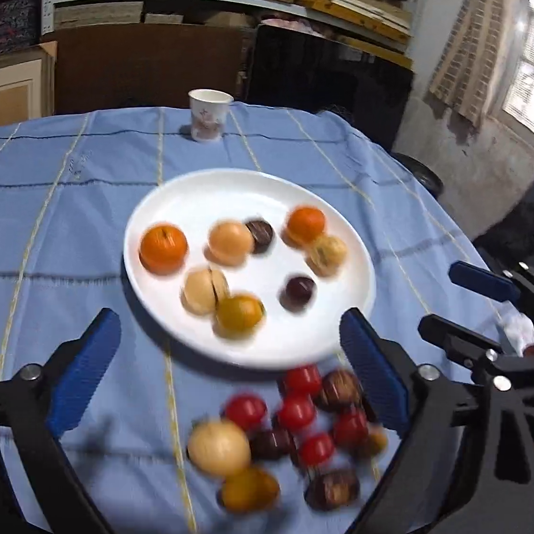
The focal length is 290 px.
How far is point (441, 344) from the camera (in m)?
0.123
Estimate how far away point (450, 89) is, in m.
1.063
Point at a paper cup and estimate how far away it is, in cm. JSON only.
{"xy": [210, 105], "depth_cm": 44.9}
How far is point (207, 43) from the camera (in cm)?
108.9
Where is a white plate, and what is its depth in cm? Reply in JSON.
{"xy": [192, 201], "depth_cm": 34.8}
